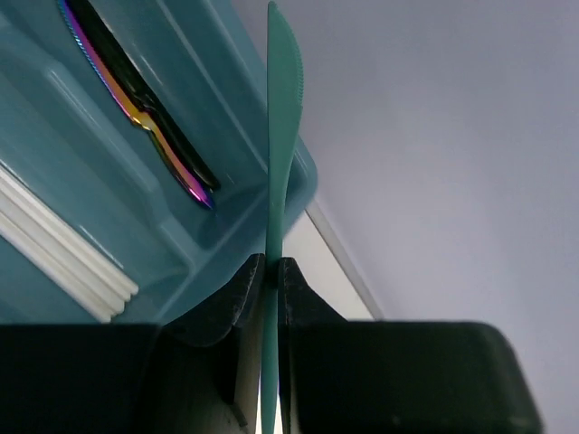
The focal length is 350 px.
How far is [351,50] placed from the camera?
0.318 metres

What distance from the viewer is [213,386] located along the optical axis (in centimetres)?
6.2

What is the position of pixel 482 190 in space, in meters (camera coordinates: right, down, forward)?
(0.199, -0.033, 0.355)

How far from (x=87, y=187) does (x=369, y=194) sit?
1.016 ft

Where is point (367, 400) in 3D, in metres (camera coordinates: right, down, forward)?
(0.007, 0.015, 0.029)

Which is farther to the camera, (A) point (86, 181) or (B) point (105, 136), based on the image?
(A) point (86, 181)

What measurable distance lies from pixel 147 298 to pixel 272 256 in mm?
186

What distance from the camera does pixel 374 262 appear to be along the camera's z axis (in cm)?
54.1

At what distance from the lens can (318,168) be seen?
0.451 meters

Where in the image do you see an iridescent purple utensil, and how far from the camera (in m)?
[154, 127], 0.310 m

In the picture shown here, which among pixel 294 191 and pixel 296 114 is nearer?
pixel 296 114

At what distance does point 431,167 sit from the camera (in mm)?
367

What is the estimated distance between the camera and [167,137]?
31.7 centimetres

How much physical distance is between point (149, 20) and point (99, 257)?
0.194 metres

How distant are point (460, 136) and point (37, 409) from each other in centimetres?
36.1

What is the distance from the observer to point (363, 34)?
0.992 ft

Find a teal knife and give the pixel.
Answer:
(276, 181)

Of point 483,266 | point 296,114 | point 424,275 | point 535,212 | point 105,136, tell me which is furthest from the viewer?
point 424,275

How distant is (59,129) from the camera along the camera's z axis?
23.4 centimetres
